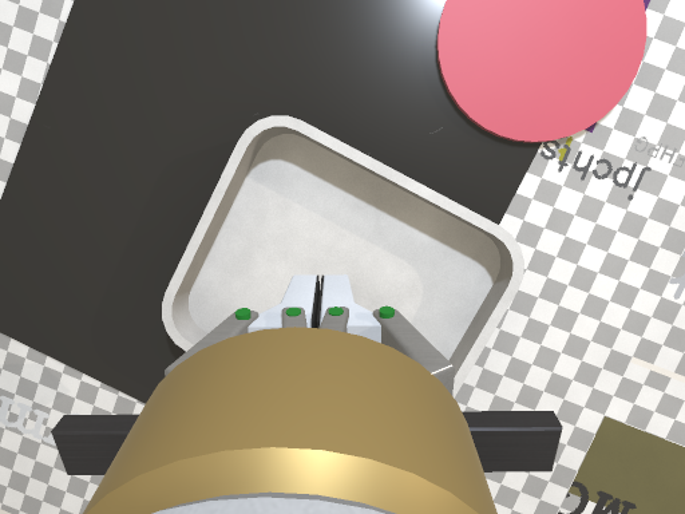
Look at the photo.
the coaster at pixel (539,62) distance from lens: 217 millimeters
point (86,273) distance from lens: 247 millimeters
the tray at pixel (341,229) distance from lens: 233 millimeters
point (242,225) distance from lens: 236 millimeters
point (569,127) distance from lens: 219 millimeters
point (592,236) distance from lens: 229 millimeters
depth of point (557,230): 230 millimeters
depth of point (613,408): 238 millimeters
